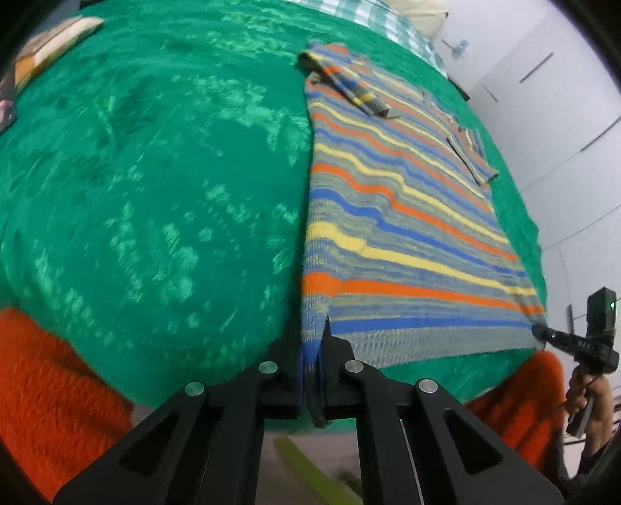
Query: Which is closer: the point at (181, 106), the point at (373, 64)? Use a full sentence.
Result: The point at (181, 106) and the point at (373, 64) differ in depth, and the closer of them is the point at (181, 106).
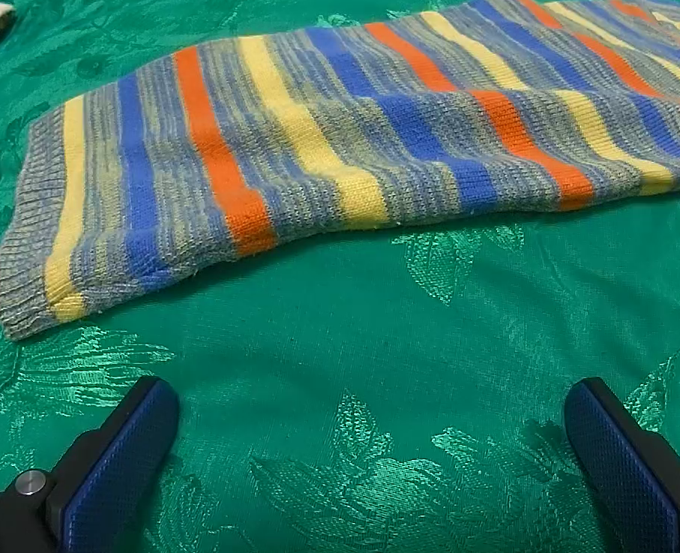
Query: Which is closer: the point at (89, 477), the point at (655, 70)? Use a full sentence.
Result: The point at (89, 477) and the point at (655, 70) differ in depth, and the closer of them is the point at (89, 477).
